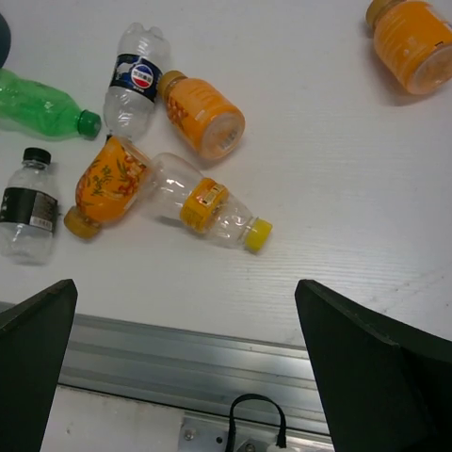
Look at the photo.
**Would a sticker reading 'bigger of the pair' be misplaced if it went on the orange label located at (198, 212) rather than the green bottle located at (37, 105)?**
yes

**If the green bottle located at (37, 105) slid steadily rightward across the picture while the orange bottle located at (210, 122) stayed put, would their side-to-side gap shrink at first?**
yes

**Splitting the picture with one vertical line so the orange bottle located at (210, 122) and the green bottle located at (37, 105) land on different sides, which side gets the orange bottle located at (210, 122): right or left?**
right

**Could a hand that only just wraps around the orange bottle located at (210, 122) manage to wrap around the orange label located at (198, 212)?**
yes

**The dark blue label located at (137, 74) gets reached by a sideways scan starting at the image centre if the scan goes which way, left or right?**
left

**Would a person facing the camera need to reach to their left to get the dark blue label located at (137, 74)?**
no

